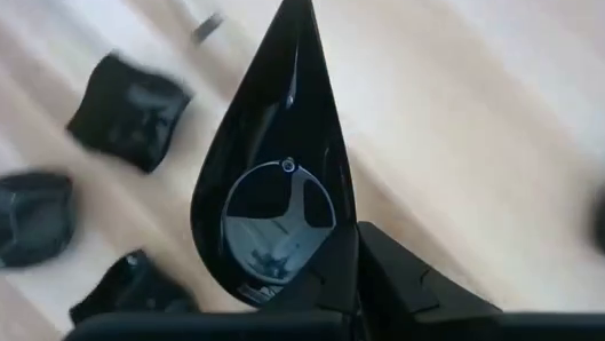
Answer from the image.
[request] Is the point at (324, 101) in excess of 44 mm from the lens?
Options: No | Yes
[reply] Yes
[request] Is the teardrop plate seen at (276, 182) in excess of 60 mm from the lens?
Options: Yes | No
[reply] Yes
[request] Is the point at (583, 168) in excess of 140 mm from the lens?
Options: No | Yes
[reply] Yes
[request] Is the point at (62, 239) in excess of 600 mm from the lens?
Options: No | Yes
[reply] No
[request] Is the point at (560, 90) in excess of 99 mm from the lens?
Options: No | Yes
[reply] Yes
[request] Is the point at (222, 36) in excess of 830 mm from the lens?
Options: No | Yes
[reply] No
